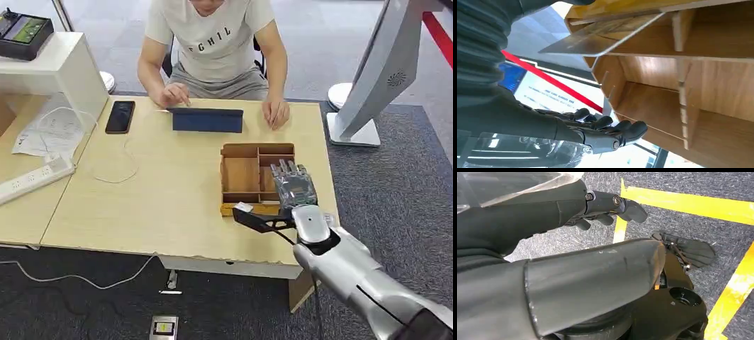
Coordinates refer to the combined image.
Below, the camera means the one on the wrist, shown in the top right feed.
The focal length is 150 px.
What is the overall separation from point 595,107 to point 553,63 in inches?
116.94

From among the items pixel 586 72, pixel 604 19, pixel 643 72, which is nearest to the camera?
pixel 604 19

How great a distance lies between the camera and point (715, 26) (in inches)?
3.60

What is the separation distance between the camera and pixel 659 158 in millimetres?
2825

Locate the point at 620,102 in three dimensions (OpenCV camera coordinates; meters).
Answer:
(0.021, 0.026, 0.219)

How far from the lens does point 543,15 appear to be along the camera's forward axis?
79.64 inches

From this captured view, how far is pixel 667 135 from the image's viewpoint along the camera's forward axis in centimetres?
18.7

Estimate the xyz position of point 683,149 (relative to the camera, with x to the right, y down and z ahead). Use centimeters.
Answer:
(8.9, 7.3, 17.2)

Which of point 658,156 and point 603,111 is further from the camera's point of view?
point 658,156

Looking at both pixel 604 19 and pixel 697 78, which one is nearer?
pixel 604 19

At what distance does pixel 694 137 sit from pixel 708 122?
0.079 feet

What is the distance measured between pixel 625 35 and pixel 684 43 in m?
0.05

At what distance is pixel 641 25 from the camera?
0.07 metres

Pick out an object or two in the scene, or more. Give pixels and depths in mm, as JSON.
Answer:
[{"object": "box", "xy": [667, 101], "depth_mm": 184}, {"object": "thin pale card", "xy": [596, 38], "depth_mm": 75}]

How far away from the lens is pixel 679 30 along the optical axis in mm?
85

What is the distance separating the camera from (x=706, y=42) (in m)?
0.09

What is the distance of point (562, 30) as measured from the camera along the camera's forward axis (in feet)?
7.25

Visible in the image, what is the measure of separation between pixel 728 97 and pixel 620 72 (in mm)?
124
